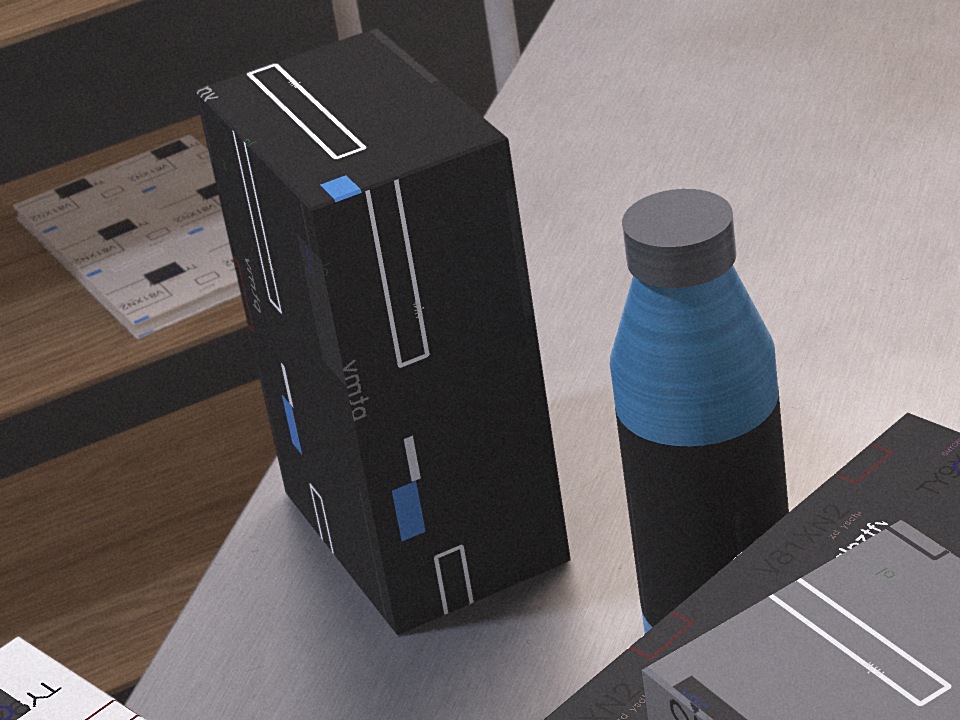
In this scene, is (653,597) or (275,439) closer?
(653,597)

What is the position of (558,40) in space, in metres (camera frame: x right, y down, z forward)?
(0.034, -0.140, 1.096)

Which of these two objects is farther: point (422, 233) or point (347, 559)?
point (347, 559)

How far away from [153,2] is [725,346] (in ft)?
7.334

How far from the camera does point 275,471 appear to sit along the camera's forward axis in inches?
33.76

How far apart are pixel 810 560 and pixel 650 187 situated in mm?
375

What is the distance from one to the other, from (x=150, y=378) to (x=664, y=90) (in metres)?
1.208

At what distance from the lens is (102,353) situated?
1.736 meters

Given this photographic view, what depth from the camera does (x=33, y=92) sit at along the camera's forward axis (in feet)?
8.810

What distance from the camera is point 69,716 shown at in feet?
1.673

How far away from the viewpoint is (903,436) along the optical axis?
66.2 centimetres

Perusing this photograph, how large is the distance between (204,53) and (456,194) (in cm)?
203.9

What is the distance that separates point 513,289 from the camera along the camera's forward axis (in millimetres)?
734

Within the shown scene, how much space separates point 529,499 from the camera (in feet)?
2.541

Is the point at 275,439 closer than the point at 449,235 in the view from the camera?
No

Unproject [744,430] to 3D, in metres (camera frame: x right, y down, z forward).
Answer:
(0.073, 0.019, 0.689)

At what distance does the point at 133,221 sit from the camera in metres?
1.858
